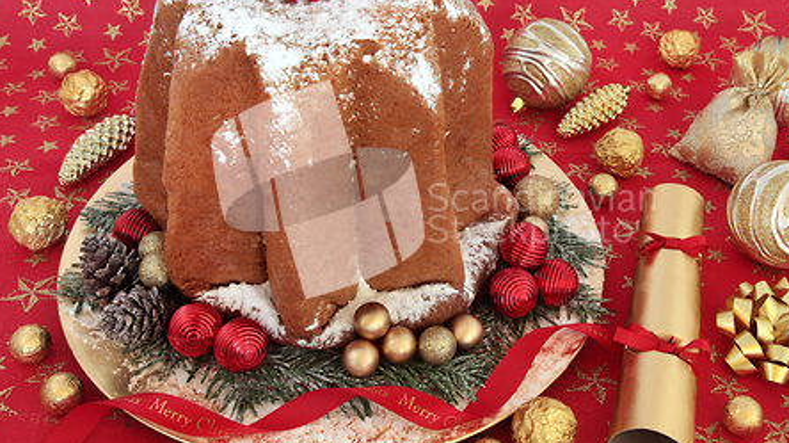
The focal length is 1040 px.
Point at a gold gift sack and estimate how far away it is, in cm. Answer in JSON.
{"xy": [738, 120], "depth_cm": 71.6}
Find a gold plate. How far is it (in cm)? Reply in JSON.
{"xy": [331, 427], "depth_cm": 55.2}
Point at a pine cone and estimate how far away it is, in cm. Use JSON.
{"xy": [96, 148], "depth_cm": 72.5}
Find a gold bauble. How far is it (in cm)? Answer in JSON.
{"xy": [784, 214], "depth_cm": 62.9}
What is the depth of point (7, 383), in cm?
60.5
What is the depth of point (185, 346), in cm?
56.6
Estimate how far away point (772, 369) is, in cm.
60.8
